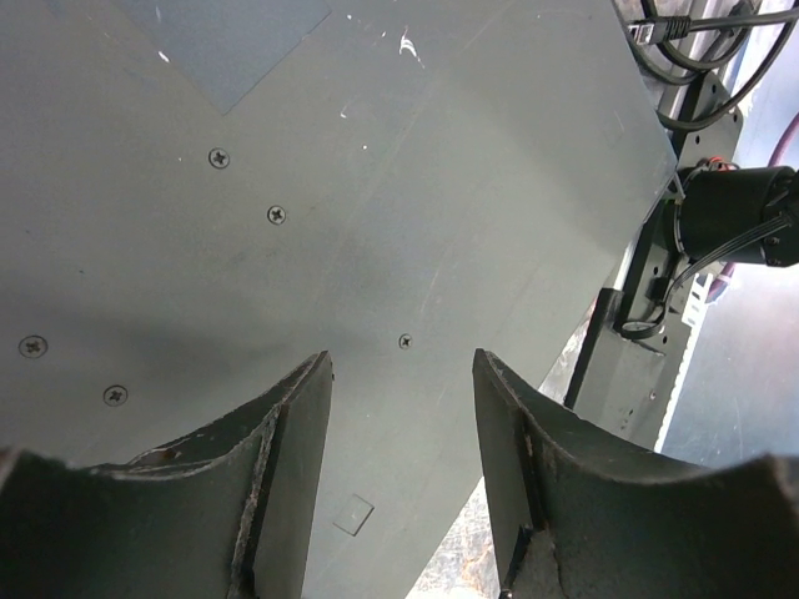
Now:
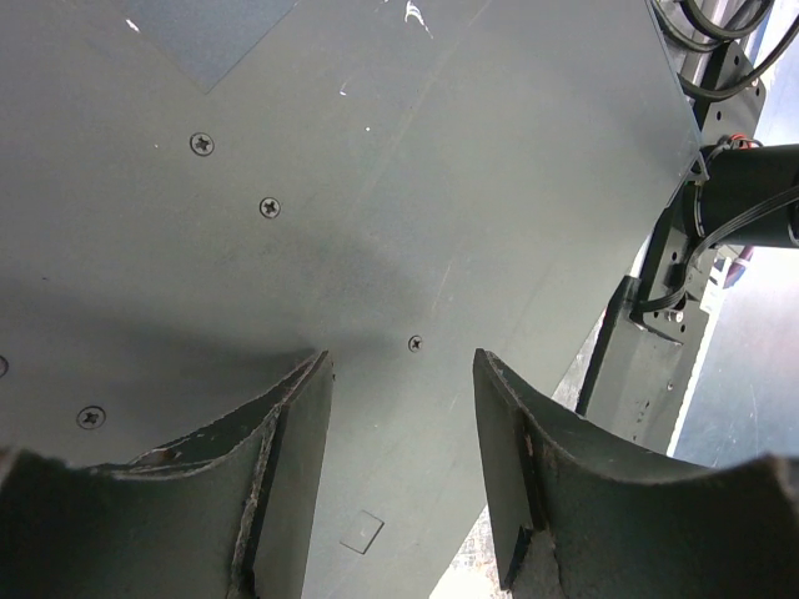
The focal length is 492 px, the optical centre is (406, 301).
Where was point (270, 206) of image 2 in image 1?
[276, 214]
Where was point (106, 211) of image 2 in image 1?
[135, 214]
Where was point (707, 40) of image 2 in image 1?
[685, 73]
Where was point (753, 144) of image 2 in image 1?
[731, 166]
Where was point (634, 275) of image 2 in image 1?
[617, 287]
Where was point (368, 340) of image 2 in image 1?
[362, 336]
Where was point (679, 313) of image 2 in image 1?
[661, 325]
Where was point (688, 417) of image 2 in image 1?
[672, 427]
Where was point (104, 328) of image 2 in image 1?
[129, 317]
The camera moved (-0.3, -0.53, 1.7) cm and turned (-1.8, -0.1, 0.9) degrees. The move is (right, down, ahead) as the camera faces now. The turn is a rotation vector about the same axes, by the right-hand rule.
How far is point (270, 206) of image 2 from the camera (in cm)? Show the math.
Match in image 1: (276, 214)
Lens distortion: small
Without the rotation = (276, 214) rotated by (1.8, 0.1, -0.9) degrees = (275, 200)
Disparity in y = 200 - 206 = -6 px, too small to triangulate
Depth ≈ 13.6 cm
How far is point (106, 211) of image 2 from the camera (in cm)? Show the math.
Match in image 1: (135, 214)
Lens distortion: small
Without the rotation = (135, 214) rotated by (1.8, 0.1, -0.9) degrees = (133, 202)
Disparity in x = 133 - 106 = 27 px
Pixels from centre = 133 - 406 = -273 px
Depth = (focal length · move right - pixels from centre · move ahead) / disparity = (492 · (-0.3) - (-273) · 1.7) / 27 = (-147.6 - (-464.1)) / 27 = 316.5 / 27 = 11.7 cm
